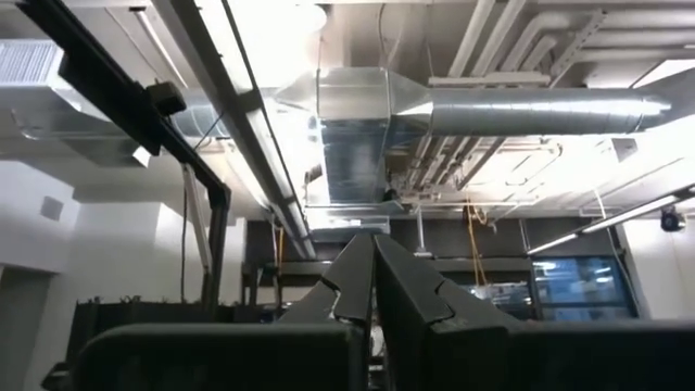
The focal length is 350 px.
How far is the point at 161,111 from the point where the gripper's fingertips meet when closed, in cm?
60.7

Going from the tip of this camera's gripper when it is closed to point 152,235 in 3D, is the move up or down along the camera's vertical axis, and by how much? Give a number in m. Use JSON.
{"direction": "down", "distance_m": 0.518}

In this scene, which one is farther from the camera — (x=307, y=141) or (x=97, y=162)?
(x=97, y=162)

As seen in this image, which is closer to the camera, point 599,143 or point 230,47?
point 230,47

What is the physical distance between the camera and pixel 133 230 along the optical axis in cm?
445.4

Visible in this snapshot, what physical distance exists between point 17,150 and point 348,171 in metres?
3.31

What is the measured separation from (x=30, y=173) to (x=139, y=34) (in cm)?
289.9

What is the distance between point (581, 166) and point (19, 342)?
6339mm

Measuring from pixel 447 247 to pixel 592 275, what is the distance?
2.08 m

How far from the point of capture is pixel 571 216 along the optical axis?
5477 millimetres

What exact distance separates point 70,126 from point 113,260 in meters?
2.76

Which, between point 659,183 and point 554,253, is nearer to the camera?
point 659,183

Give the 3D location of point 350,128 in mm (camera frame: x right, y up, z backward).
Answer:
(24, 385, -2129)

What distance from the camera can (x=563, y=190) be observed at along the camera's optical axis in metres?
4.49

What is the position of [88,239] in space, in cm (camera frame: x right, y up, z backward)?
(-322.2, -58.5, -437.5)

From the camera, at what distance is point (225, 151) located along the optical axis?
3.38 metres

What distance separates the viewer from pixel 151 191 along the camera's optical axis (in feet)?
14.63

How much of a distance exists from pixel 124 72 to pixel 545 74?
2391mm

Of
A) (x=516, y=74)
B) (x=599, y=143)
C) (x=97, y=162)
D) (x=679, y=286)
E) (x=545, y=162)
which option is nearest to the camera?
(x=516, y=74)

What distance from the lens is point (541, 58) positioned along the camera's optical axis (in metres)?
2.11

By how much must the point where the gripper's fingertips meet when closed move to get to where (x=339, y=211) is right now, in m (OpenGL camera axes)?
(-0.091, -0.199, -4.080)

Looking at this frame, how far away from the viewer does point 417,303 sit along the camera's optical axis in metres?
0.07

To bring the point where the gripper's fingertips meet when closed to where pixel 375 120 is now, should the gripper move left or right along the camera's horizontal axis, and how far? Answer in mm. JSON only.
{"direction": "right", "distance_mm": 156}

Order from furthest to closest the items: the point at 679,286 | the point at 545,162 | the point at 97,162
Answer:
the point at 679,286
the point at 545,162
the point at 97,162

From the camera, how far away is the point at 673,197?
107.14 inches

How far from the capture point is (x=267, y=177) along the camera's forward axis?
2.14 m

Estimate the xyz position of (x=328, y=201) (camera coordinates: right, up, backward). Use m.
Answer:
(-0.179, -0.088, -3.595)
